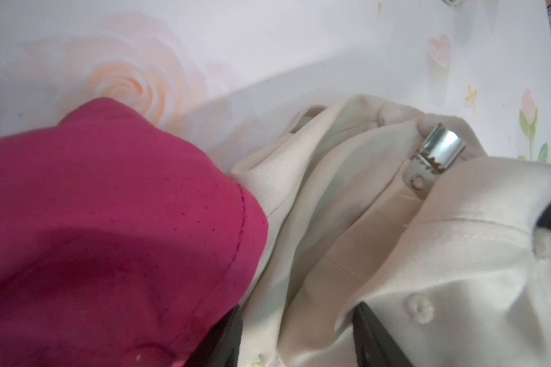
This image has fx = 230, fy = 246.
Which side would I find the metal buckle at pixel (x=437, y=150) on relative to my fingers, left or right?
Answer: right
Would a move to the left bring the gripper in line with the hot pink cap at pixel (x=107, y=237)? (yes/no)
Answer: yes
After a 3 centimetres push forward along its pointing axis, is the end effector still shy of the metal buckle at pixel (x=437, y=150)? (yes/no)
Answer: yes
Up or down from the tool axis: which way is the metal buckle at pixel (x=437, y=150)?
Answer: up
